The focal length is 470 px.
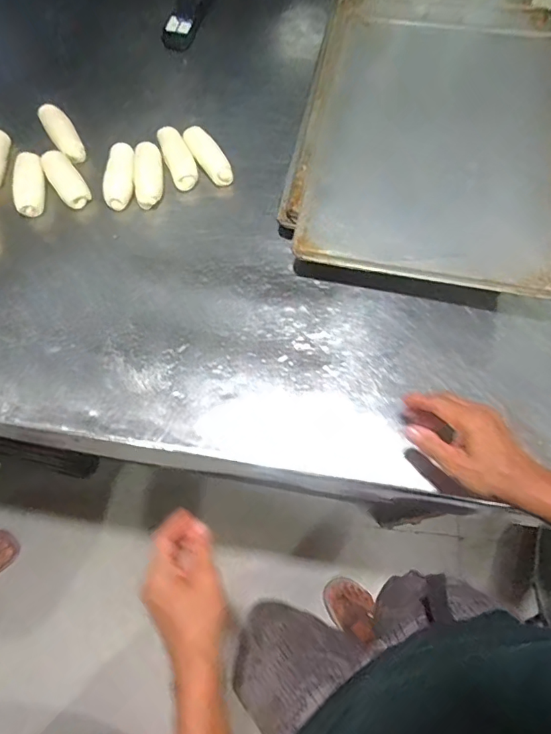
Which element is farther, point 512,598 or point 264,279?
point 512,598

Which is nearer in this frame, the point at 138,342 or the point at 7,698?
the point at 138,342

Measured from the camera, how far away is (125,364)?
59.7 centimetres

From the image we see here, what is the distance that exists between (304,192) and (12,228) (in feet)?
1.329

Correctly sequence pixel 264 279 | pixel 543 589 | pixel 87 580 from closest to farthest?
pixel 264 279
pixel 543 589
pixel 87 580

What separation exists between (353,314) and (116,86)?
538mm

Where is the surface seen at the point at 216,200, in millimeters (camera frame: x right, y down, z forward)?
(-84, -237, 682)

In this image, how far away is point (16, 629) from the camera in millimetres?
1177

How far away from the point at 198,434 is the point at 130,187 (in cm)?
35.4

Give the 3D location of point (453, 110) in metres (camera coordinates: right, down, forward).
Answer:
(0.239, -0.343, 0.635)

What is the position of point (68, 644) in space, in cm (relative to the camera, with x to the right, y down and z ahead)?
(-52.2, 70.1, 119.4)

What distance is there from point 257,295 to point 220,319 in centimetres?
6.0

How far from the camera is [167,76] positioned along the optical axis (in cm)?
77.4

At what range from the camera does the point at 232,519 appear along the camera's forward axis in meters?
1.217

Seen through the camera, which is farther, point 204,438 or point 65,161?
point 65,161

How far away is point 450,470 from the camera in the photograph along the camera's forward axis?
0.467m

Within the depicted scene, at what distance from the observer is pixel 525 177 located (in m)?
0.626

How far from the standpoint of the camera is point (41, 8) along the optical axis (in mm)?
832

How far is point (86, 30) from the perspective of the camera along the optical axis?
0.803 metres

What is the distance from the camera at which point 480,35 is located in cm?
68.2

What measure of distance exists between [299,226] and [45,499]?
104.1 centimetres

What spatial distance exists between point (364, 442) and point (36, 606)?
1079mm

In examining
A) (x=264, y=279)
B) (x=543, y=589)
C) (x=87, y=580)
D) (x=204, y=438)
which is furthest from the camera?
(x=87, y=580)
